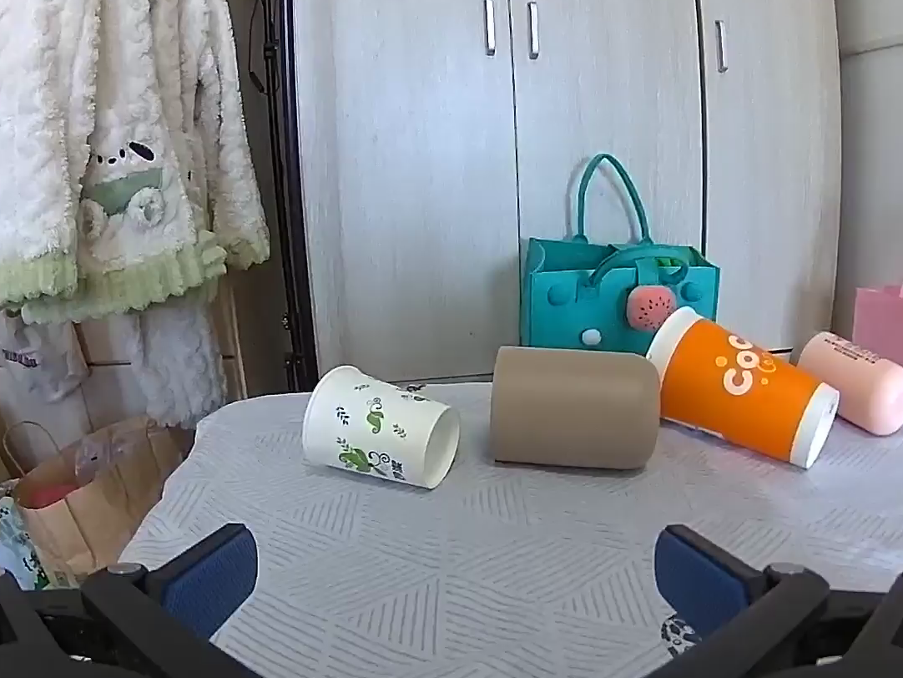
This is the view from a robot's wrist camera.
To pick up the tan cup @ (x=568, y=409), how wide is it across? 7.3cm
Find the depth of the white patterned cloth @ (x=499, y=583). 29.6cm
